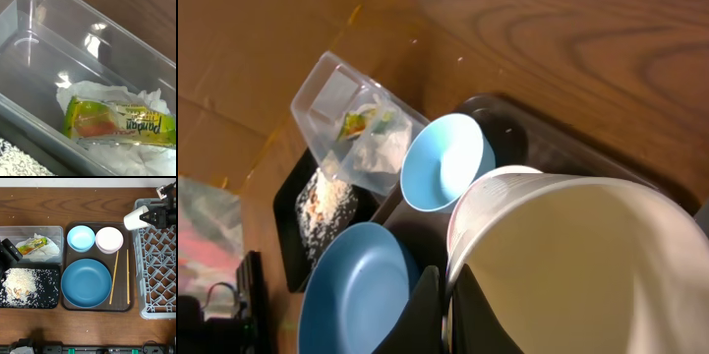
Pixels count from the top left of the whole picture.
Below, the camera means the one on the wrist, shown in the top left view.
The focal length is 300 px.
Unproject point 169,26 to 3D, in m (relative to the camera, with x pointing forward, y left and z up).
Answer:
(0.470, -0.123, 0.092)

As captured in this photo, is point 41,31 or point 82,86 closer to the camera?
point 82,86

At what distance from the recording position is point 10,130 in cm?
35.1

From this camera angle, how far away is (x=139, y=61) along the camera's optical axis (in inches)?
13.48

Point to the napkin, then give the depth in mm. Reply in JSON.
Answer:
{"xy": [158, 159], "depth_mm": 354}

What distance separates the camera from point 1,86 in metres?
0.37

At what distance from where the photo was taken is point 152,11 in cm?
47.2

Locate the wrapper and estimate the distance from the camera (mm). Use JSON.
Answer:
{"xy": [121, 124], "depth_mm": 348}

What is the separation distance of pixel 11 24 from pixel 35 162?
16.6 cm

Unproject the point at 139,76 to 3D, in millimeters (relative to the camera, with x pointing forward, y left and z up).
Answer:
(369, -62, 13)

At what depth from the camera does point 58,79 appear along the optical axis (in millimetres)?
391

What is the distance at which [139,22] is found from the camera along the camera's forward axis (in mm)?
459

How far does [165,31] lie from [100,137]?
0.21 meters

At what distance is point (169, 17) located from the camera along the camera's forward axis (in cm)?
47.6

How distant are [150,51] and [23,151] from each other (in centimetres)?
18.2

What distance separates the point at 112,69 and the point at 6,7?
0.15 m

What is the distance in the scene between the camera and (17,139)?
35.0 cm

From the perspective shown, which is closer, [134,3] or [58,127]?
[58,127]

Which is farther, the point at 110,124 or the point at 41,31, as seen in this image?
the point at 41,31
